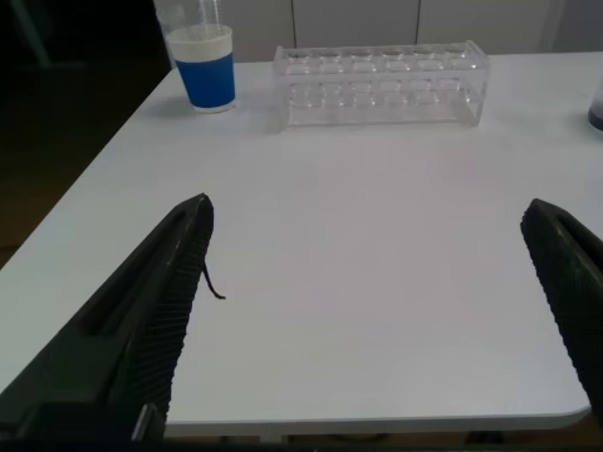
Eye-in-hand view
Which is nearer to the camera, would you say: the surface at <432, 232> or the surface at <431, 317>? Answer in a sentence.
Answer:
The surface at <431, 317> is nearer.
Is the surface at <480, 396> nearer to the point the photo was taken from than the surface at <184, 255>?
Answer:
Nope.
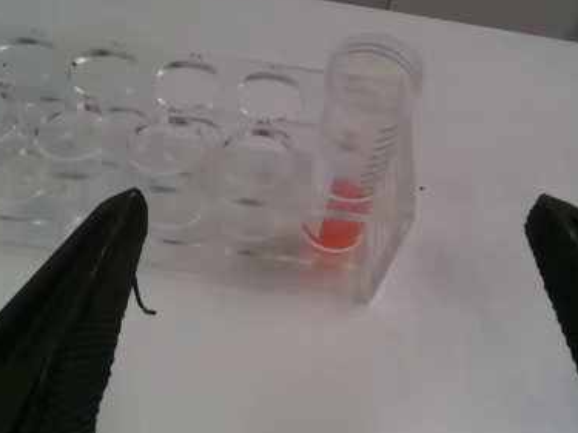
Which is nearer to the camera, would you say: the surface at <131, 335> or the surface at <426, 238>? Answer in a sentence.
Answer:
The surface at <131, 335> is nearer.
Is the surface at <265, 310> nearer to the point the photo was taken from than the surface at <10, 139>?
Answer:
Nope.
